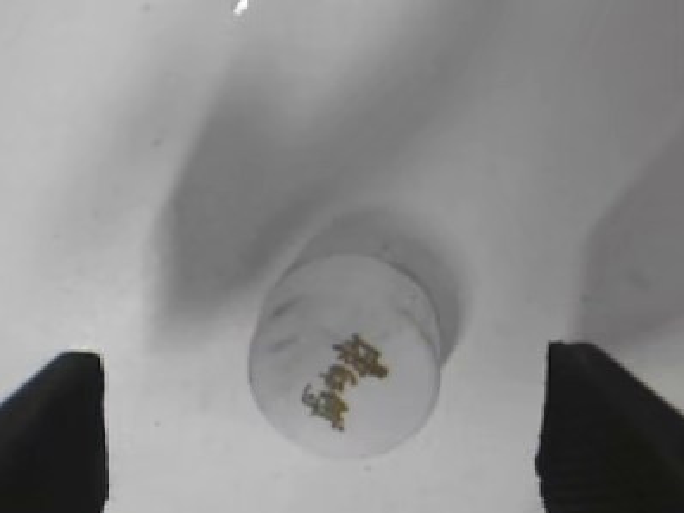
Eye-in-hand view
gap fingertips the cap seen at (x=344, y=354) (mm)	8
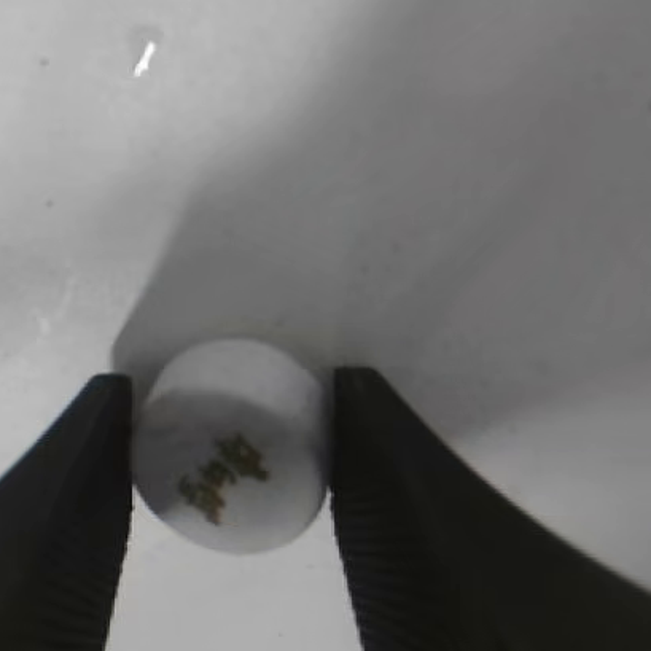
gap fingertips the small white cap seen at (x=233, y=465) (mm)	15
